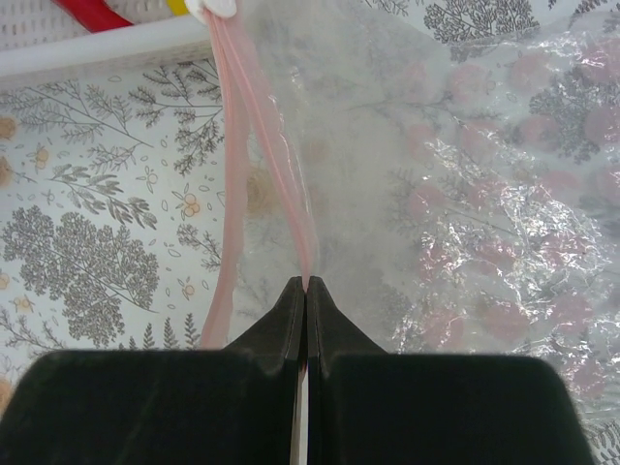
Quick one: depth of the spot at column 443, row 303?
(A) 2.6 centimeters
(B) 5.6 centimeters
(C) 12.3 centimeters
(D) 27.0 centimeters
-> (D)
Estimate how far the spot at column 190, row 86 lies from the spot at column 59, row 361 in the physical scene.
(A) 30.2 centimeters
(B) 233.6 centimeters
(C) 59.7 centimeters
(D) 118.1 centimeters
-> (A)
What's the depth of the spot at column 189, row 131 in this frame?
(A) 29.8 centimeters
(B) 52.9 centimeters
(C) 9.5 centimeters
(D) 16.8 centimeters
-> (A)
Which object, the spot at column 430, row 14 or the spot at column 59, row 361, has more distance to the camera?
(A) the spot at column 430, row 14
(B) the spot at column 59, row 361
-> (A)
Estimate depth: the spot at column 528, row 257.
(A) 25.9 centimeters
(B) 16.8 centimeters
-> (A)
